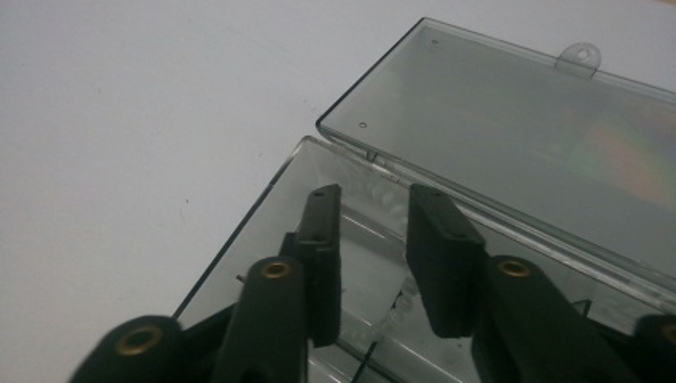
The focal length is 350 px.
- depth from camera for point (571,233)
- 6.0 in
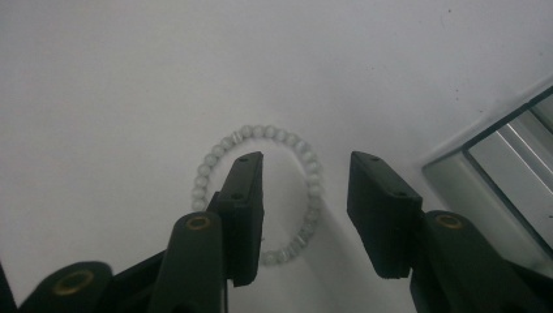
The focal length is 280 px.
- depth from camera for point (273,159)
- 5.4 in
